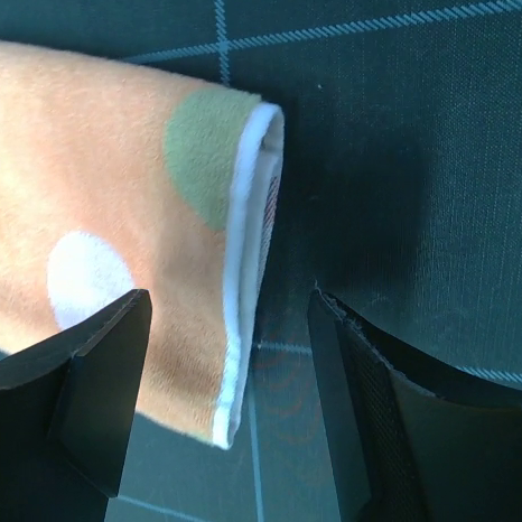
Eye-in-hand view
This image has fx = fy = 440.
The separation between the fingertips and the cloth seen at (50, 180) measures 82 millimeters.
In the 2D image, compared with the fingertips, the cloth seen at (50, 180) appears higher.
